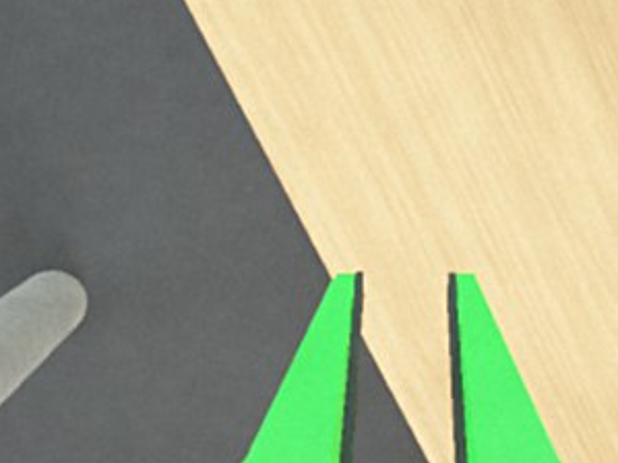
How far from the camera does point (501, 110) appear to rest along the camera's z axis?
222 mm

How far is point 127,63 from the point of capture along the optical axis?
1024 mm

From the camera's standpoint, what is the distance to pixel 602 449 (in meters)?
0.244

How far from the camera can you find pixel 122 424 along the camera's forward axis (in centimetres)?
111.7

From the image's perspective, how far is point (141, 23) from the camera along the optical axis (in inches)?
39.92

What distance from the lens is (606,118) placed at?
22.3 centimetres

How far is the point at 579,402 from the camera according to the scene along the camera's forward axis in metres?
0.240

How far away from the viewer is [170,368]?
1.104 meters

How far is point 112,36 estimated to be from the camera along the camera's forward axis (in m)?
1.017
